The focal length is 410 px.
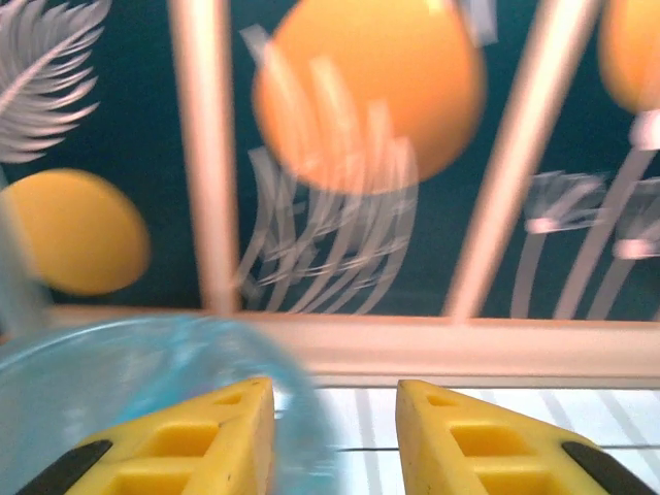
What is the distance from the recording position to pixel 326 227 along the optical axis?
51.2 cm

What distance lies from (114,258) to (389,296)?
370 mm

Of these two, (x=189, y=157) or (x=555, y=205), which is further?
(x=555, y=205)

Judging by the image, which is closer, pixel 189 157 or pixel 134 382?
pixel 134 382

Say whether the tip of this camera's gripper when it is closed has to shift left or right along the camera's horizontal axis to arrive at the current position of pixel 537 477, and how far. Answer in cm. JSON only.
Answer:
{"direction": "right", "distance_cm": 2.9}

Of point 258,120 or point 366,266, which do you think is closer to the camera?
point 258,120

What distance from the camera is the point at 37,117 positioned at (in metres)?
0.418

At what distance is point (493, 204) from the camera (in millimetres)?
506

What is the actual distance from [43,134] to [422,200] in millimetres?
427

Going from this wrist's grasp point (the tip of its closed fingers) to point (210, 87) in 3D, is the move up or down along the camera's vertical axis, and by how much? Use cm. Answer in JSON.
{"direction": "up", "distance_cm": 19.9}

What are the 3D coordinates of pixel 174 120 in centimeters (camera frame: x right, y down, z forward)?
(-16.2, -13.7, 42.8)

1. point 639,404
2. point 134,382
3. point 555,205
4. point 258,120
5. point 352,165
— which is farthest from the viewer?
point 639,404

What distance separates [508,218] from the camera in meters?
0.518

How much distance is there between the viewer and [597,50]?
0.409 metres

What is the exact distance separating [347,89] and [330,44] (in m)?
0.045

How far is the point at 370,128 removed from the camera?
0.444 meters

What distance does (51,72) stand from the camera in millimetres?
396

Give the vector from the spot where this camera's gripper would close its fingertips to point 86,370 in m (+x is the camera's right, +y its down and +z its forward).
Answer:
(-0.185, 0.057, 0.213)

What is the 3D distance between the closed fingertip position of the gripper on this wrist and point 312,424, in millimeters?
187

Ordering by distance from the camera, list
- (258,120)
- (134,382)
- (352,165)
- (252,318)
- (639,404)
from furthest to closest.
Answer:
1. (639,404)
2. (252,318)
3. (352,165)
4. (258,120)
5. (134,382)

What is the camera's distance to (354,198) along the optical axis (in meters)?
0.491

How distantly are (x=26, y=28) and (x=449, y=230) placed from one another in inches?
19.41

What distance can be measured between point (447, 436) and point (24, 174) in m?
0.540

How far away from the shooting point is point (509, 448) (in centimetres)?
6.9

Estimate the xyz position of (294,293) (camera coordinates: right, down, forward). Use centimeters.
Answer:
(-4.7, 6.1, 57.0)

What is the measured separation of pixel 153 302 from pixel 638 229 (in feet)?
2.186

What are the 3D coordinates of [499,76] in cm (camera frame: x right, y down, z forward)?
(17.8, -17.9, 42.0)
